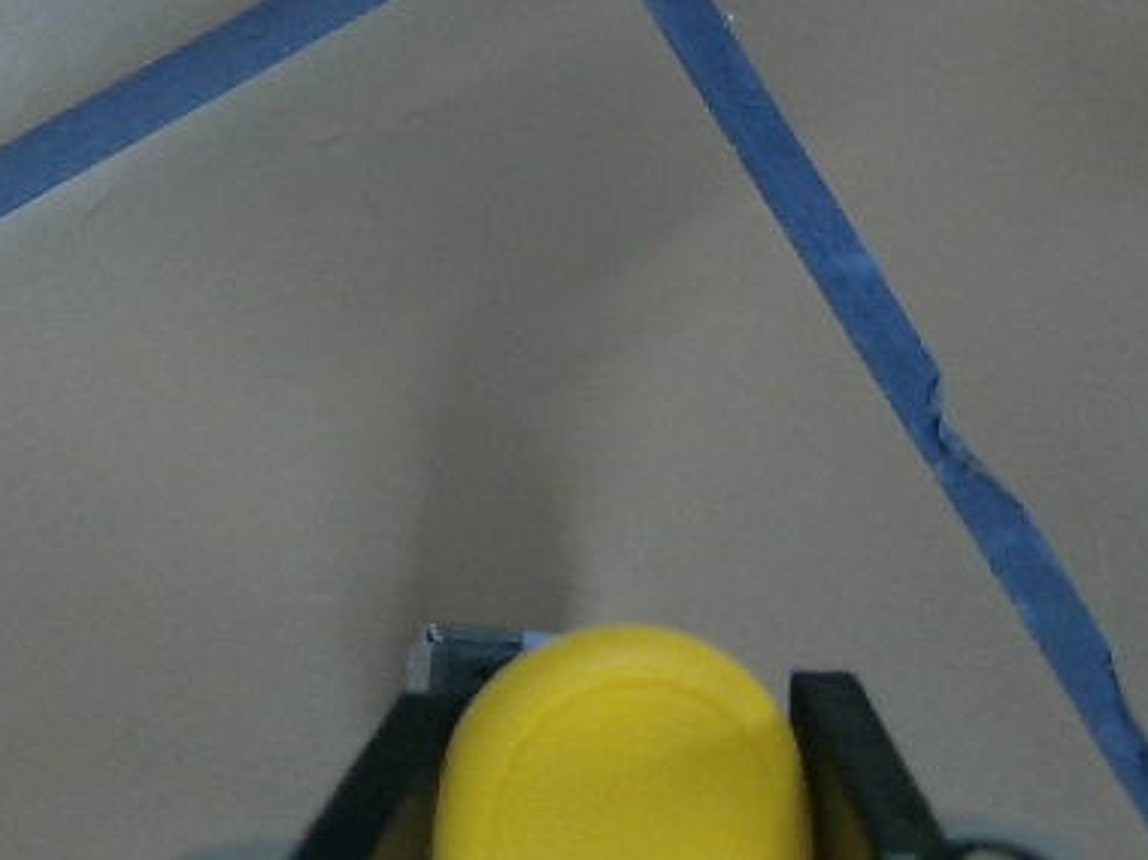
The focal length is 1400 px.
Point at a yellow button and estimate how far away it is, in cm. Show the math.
Pixel: (619, 810)
Endpoints: (440, 805), (804, 805)
Apparent span = 804 - 440 = 364 px
Real span: about 3.7 cm
Depth = focal length * real span / apparent span = 1400 * 3.7 / 364 = 14.2 cm
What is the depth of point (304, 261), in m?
0.227
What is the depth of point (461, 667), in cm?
20.8
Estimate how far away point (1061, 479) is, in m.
0.227
